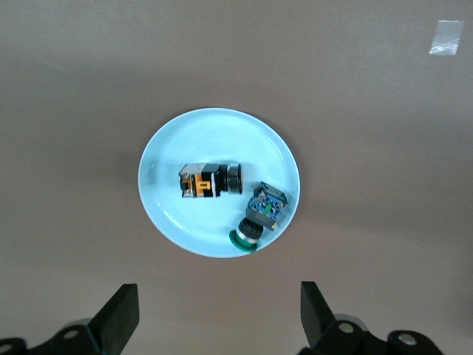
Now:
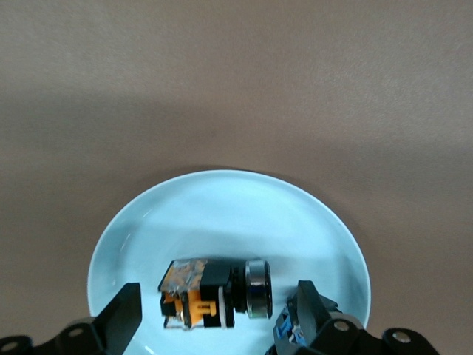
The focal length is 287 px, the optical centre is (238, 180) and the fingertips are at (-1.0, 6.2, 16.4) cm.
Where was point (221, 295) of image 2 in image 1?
[213, 178]
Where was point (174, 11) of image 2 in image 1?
[186, 12]
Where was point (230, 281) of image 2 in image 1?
[218, 171]
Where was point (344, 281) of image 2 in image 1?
[286, 180]
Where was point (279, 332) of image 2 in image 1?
[248, 207]
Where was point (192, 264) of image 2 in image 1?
[197, 165]
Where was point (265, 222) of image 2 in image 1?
[240, 141]
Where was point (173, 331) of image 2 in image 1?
[186, 199]
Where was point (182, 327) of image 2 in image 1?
[192, 196]
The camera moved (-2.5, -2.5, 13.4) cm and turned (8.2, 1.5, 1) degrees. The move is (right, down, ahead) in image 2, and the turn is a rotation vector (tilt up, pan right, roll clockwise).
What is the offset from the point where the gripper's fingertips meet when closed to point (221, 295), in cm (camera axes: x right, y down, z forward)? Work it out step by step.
Match in image 1: (213, 178)
Lens distortion: small
Corrected for the turn = (213, 178) rotated by (-8.2, -1.5, -1) degrees = (205, 220)
Shift in y = 220 - 295 = -75 px
Pixels from centre = 220 - 180 = 40 px
Depth = (focal length * move down - pixels from centre * move ahead) / shift = (287 * (-2.5) - 40 * 13.4) / (-75) = (-717.5 - 536) / (-75) = -1253.5 / (-75) = 16.7 cm
Right of the camera = (x - centre x) * depth / focal length = (221 - 238) * 16.7 / 287 = -1.0 cm
Down from the camera = (y - centre y) * depth / focal length = (295 - 180) * 16.7 / 287 = 6.7 cm
Offset = (right, down, depth) - fingertips = (-1.0, 6.7, 16.7) - (-1.0, 6.2, 16.4) = (0.0, 0.5, 0.3) cm
Between the fingers? yes
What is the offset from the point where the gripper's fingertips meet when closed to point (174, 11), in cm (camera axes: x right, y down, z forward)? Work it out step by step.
Match in image 1: (186, 12)
Lens distortion: small
Corrected for the turn = (186, 12) rotated by (-8.2, -1.5, -1) degrees = (180, 63)
Shift in y = 63 - 11 = 52 px
Pixels from centre = 63 - 180 = -117 px
Depth = (focal length * move down - pixels from centre * move ahead) / shift = (287 * (-2.5) - (-117) * 13.4) / 52 = (-717.5 - (-1567.8)) / 52 = 850.3 / 52 = 16.4 cm
Right of the camera = (x - centre x) * depth / focal length = (174 - 238) * 16.4 / 287 = -3.7 cm
Down from the camera = (y - centre y) * depth / focal length = (11 - 180) * 16.4 / 287 = -9.7 cm
Offset = (right, down, depth) - fingertips = (-3.7, -9.7, 16.4) - (-1.0, 6.2, 16.4) = (-2.7, -15.9, 0.0) cm
Between the fingers? no
